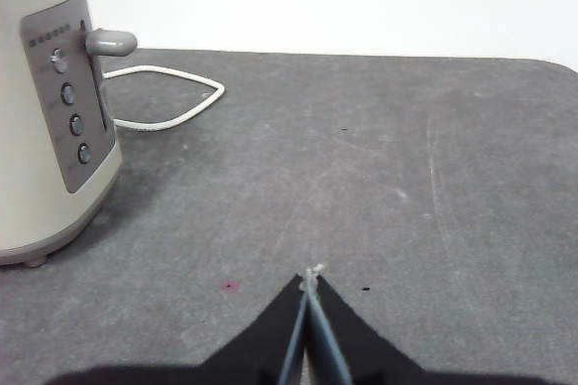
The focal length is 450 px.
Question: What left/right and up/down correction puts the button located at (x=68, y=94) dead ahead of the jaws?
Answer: The lateral and vertical move bringing the gripper in line with the button located at (x=68, y=94) is 152 mm to the left and 31 mm up.

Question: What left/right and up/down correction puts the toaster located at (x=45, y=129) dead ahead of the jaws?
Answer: The lateral and vertical move bringing the gripper in line with the toaster located at (x=45, y=129) is 156 mm to the left and 15 mm up.

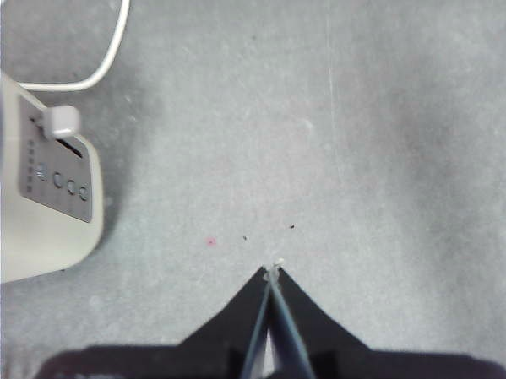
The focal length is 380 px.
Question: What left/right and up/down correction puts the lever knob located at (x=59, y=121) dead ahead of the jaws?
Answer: The lateral and vertical move bringing the gripper in line with the lever knob located at (x=59, y=121) is 171 mm to the left and 22 mm up.

